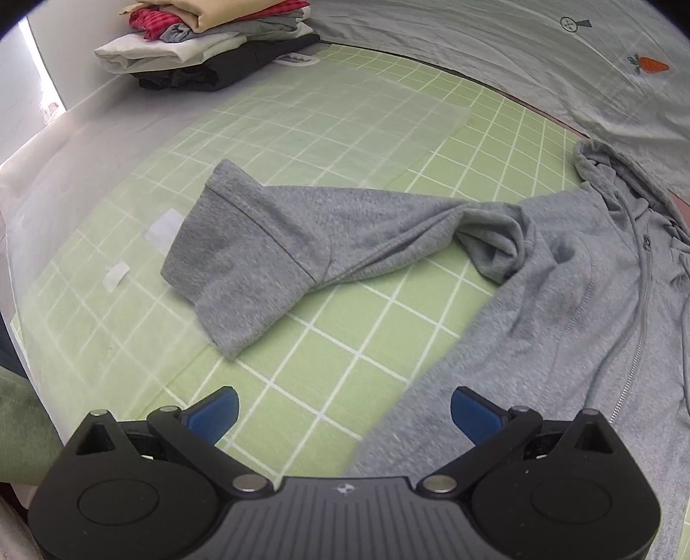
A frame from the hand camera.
Operator: If you stretched a string from the point at (x=597, y=153) straight to the grey zip hoodie at (x=561, y=293), how long would it be?
A. 33.4 cm B. 68.1 cm
Robot: A
Operator: camera to the green checked sheet at (x=345, y=129) longer than camera to the point at (x=380, y=270)?
A. No B. Yes
Robot: B
Operator: Tell me the distance between the camera and the grey zip hoodie at (x=561, y=293).
A. 54.2 cm B. 20.1 cm C. 33.0 cm
Robot: B
